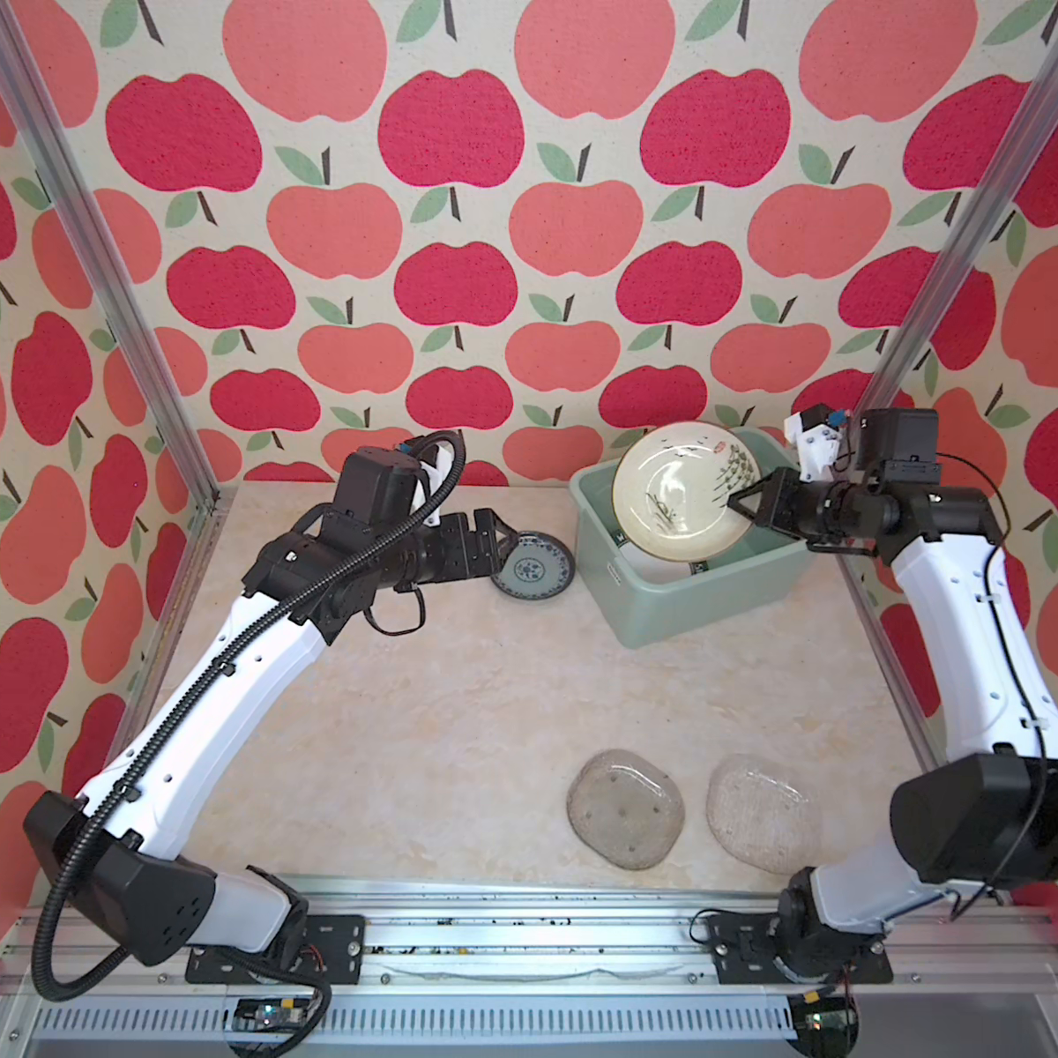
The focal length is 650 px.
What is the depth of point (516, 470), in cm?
124.7
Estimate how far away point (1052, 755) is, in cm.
42.5
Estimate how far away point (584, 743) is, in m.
0.921
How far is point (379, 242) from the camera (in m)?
0.921
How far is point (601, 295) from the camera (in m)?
0.988
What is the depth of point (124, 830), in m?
0.400
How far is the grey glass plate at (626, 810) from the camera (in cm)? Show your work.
Physical size ≈ 14.6 cm
Opposite edges: (587, 848), (664, 771)
Size in the image = √((664 - 587)² + (848 - 771)²) = 109 px
Distance from the camera = focal length · physical size / size in the image = 650 · 14.6 / 109 = 87.1 cm
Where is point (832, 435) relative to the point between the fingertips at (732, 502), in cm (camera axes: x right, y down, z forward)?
7.7, -6.7, -8.5
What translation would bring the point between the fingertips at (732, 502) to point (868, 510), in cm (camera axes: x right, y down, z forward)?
3.7, 2.3, -21.6
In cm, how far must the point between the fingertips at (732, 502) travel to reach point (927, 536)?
27.9
